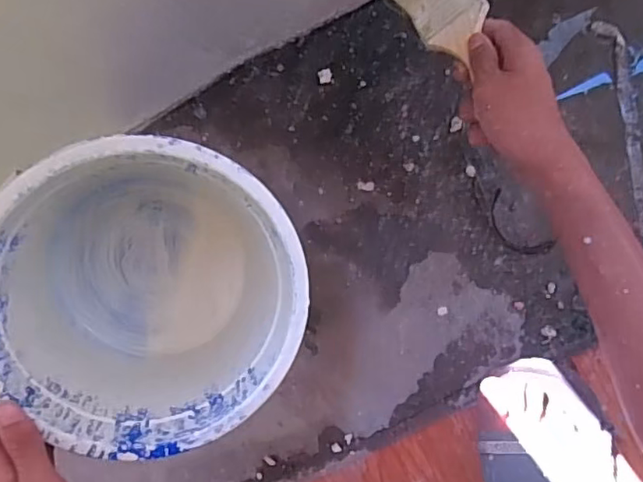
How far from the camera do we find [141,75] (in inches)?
23.52

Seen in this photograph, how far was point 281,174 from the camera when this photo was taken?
1.972ft

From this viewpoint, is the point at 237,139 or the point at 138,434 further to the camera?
the point at 237,139

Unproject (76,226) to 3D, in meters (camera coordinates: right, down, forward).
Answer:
(-0.228, -0.010, 0.565)

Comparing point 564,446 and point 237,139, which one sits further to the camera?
point 237,139

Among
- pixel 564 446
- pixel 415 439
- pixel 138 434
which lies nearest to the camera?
pixel 138 434

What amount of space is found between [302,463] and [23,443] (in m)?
0.298

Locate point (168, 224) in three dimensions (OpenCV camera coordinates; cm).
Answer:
(-14.9, -1.3, 59.0)

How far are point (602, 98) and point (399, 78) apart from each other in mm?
201

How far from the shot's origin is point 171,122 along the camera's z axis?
0.623m

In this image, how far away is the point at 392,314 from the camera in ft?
1.927

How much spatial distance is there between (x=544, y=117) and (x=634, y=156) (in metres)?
0.222

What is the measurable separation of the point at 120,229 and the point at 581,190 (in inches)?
16.37

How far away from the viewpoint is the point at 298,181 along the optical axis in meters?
0.598

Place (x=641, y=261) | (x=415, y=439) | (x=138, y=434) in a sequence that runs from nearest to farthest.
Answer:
(x=641, y=261)
(x=138, y=434)
(x=415, y=439)

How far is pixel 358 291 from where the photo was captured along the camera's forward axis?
1.927 ft

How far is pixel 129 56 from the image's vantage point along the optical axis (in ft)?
1.920

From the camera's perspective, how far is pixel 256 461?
615 millimetres

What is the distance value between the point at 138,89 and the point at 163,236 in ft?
0.477

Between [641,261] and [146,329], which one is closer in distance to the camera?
[641,261]

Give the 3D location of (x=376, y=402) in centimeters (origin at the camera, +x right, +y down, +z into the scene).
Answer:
(5.7, 16.8, 58.7)

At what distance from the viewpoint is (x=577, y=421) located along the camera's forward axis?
522mm

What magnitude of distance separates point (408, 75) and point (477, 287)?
0.737ft
